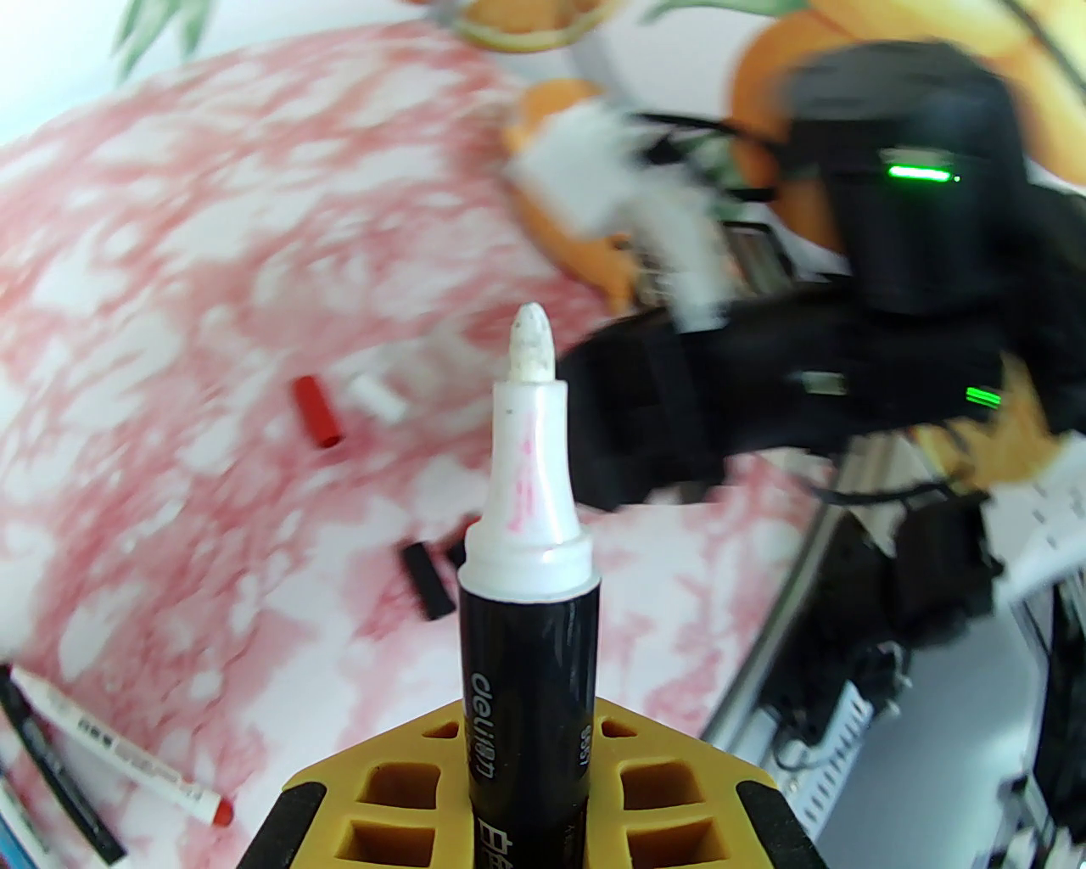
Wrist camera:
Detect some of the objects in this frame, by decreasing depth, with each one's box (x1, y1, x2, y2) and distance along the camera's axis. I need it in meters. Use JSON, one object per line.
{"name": "red pen cap", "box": [292, 375, 343, 448], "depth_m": 0.278}
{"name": "white marker pen", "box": [11, 665, 234, 827], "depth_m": 0.160}
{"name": "white pen cap", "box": [459, 303, 599, 603], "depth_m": 0.054}

